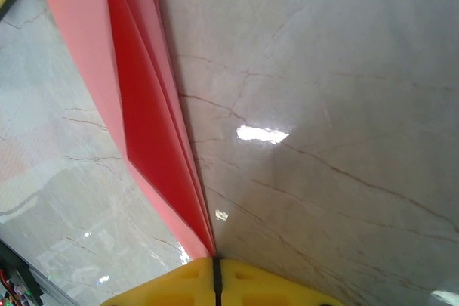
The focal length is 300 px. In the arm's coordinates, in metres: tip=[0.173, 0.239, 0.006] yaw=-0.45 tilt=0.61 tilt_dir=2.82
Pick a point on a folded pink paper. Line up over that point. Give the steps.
Folded pink paper: pixel (138, 108)
Going straight down, the gripper lands at: (221, 270)
Offset right in the image: about -0.019 m
Offset up in the image: about 0.052 m
Image right, in the arm's axes = (cos(yaw), sin(yaw)) = (cos(-0.45), sin(-0.45)) = (0.900, -0.435)
Image up, in the arm's axes = (-sin(yaw), cos(yaw)) = (0.435, 0.900)
Move = offset right * image right + offset up * image up = -0.019 * (0.900, -0.435) + 0.052 * (0.435, 0.900) = (0.006, 0.055) m
Target = tip + move = (0.173, 0.239) + (0.006, 0.055) = (0.179, 0.294) m
Distance to move = sqrt(0.006^2 + 0.055^2) = 0.055 m
Lined up before the move (within 0.02 m)? 0.055 >= 0.02, so no
